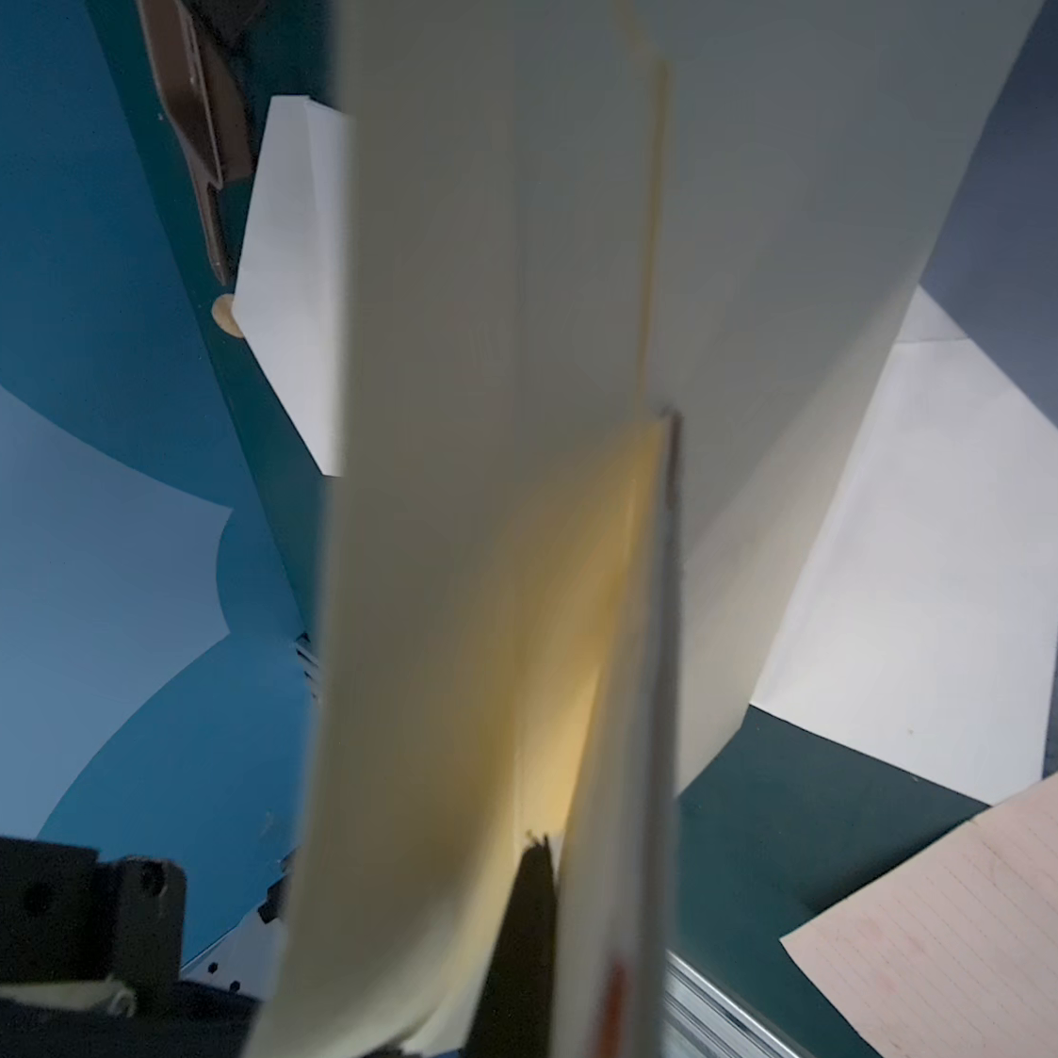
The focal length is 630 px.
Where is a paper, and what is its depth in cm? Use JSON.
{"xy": [918, 642], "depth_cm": 18.6}
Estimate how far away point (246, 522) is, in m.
0.676
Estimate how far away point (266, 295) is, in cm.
37.5
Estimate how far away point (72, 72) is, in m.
0.511
